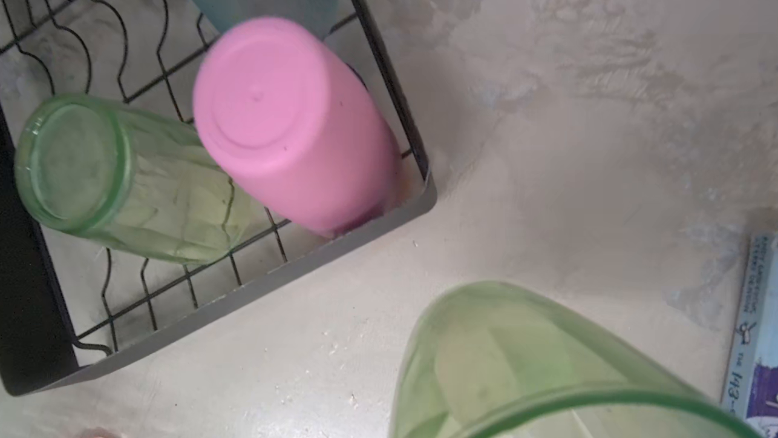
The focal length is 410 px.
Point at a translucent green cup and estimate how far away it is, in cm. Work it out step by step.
Pixel: (121, 181)
Endpoints: (120, 249), (160, 117)
Apparent size = sqrt((160 - 120)^2 + (249 - 117)^2) = 138 px
Actual size: about 7.0 cm
Distance from the camera = focal length * actual size / apparent size = 410 * 7.0 / 138 = 20.8 cm
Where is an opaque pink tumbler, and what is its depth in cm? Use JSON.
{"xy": [291, 125], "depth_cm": 16.1}
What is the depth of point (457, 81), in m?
0.271
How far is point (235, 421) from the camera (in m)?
0.301
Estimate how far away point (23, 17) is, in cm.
32.8
